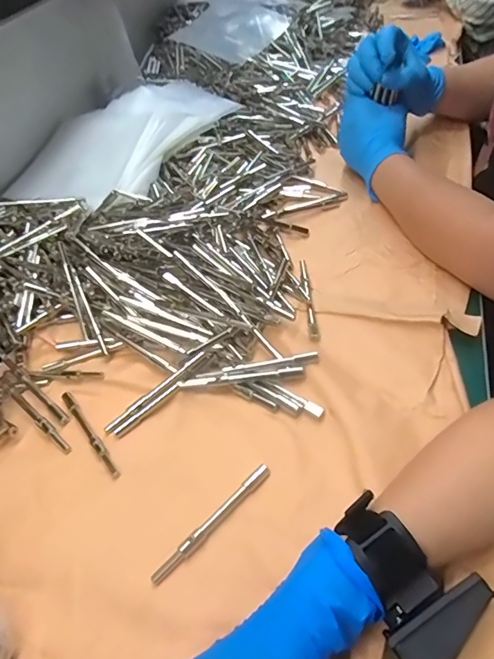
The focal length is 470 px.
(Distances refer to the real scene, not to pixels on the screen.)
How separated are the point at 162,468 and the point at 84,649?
0.130 metres

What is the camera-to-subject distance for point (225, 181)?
2.085 ft

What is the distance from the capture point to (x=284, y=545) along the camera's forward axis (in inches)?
13.09

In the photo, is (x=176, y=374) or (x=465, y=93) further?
(x=465, y=93)

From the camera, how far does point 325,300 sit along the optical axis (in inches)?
19.41

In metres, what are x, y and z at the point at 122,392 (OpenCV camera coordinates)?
(-0.119, 0.060, 0.451)

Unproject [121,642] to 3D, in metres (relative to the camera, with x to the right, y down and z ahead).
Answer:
(-0.081, 0.201, 0.304)

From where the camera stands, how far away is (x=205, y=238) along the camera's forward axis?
1.825 ft

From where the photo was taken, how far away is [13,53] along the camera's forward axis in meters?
0.742

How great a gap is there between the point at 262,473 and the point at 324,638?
5.35 inches

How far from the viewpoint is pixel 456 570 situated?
0.999 ft

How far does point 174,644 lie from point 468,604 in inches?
7.06

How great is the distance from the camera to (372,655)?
28.4cm

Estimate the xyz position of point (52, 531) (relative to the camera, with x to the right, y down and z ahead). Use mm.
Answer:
(-152, 157, 367)

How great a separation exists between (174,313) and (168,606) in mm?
269

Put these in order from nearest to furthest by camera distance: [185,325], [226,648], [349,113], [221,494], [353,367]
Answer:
[226,648]
[221,494]
[353,367]
[185,325]
[349,113]

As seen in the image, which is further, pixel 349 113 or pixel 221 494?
pixel 349 113

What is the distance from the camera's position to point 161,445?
1.321 ft

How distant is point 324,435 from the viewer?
38.6 centimetres

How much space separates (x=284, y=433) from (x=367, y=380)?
0.090 meters

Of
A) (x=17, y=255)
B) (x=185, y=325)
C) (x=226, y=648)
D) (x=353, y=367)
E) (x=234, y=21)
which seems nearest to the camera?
(x=226, y=648)

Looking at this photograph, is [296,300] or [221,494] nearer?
[221,494]

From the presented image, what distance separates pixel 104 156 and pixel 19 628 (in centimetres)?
62.4
